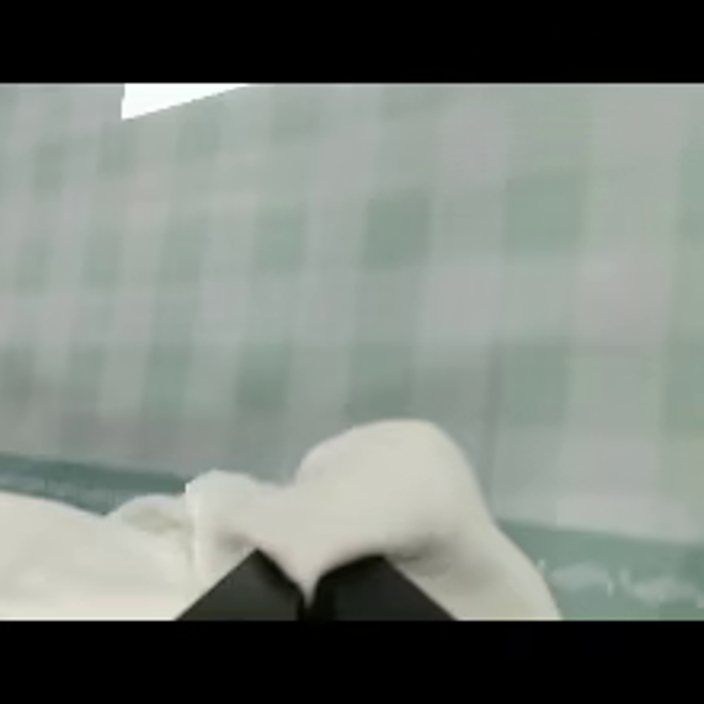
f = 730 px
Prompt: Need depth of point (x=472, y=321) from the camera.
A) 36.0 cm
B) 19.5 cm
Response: A) 36.0 cm

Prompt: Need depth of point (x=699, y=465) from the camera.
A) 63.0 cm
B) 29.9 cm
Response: B) 29.9 cm

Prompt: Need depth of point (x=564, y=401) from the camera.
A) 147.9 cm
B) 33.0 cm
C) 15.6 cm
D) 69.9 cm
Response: B) 33.0 cm

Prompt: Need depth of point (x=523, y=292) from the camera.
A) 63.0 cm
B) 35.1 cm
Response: B) 35.1 cm

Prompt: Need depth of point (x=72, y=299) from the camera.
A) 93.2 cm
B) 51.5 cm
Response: B) 51.5 cm

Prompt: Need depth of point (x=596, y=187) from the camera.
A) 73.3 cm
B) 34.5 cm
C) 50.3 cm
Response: B) 34.5 cm

